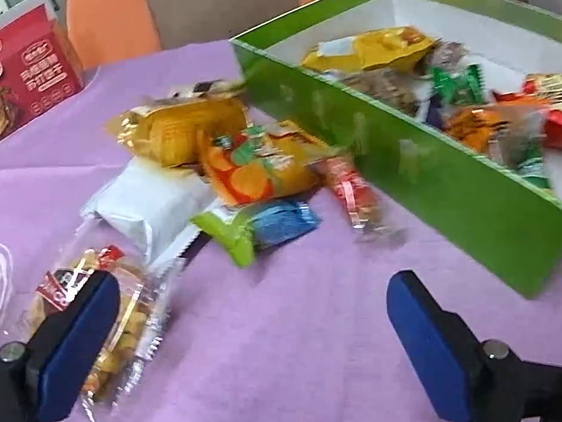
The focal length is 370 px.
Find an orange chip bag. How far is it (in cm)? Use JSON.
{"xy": [249, 167], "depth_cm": 21.3}
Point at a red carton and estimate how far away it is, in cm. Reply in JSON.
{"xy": [18, 68], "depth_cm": 44.3}
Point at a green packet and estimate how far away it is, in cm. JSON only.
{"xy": [249, 229], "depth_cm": 19.7}
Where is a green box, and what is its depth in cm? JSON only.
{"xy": [516, 226], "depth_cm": 12.8}
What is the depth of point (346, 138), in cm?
22.2
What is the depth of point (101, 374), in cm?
15.5
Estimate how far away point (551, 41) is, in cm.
21.5
